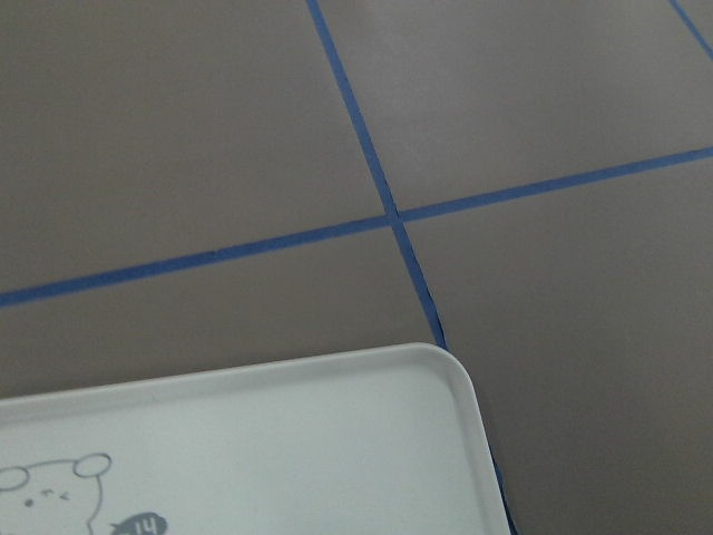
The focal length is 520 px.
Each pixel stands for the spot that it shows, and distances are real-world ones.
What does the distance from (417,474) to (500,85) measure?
1.102ft

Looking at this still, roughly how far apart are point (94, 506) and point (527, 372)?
278mm

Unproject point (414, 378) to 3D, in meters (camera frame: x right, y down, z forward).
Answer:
(0.038, 0.071, 0.341)

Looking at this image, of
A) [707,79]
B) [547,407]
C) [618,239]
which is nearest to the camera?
[547,407]

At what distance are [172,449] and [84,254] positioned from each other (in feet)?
0.46

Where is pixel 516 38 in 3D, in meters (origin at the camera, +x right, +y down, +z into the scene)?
(0.150, -0.219, 0.488)

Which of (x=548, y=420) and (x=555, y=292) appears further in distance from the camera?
(x=555, y=292)

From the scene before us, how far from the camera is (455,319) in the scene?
1.195 feet

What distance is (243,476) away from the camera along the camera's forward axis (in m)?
0.30

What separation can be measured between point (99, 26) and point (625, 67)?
47.2 cm

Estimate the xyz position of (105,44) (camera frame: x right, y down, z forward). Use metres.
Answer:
(-0.198, -0.178, 0.406)

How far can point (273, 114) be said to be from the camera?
0.41m

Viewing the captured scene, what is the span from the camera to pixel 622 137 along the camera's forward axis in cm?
46.1

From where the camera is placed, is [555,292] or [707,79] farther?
[707,79]

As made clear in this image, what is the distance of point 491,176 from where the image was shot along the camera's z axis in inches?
16.50

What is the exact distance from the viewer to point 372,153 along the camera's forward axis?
0.41 meters

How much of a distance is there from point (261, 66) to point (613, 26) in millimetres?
359

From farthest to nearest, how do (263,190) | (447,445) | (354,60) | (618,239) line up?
1. (354,60)
2. (618,239)
3. (263,190)
4. (447,445)

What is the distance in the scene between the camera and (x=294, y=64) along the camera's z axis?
430 mm

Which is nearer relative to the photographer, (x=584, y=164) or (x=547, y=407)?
(x=547, y=407)

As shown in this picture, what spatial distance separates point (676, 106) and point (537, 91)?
5.65 inches

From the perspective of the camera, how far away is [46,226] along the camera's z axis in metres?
0.34

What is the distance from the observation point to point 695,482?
1.141 ft
